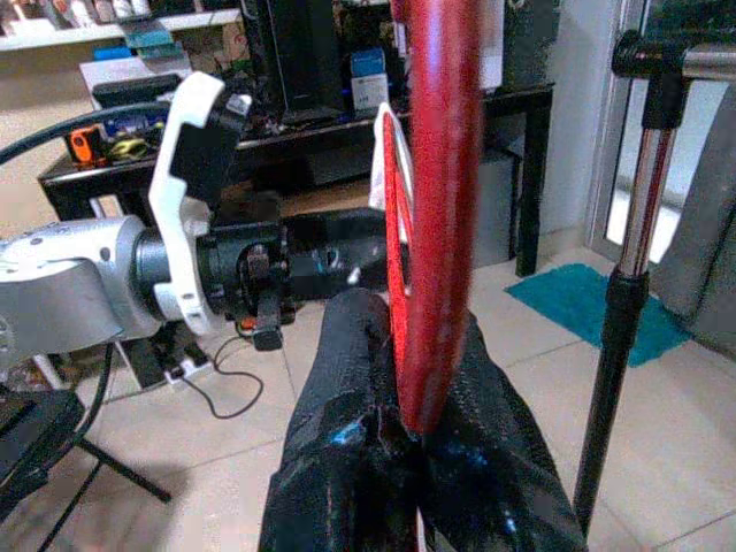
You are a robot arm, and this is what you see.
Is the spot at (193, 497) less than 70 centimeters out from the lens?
nope

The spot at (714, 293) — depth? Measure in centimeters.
105.0 centimeters

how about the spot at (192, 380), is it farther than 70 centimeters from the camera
yep

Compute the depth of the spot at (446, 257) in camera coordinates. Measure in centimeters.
6.4 centimeters

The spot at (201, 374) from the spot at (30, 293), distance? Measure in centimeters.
130.5 centimeters

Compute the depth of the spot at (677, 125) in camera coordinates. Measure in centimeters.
33.1 centimeters

